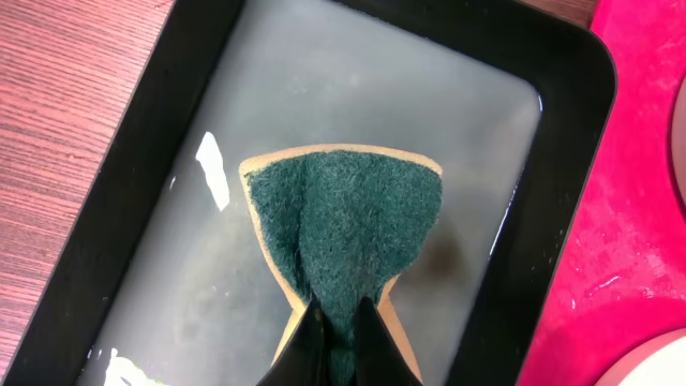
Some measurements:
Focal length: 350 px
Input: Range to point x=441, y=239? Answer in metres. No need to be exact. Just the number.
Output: 0.18
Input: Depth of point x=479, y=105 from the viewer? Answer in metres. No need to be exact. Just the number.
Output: 0.19
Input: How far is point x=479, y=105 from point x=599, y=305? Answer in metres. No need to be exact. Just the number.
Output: 0.12
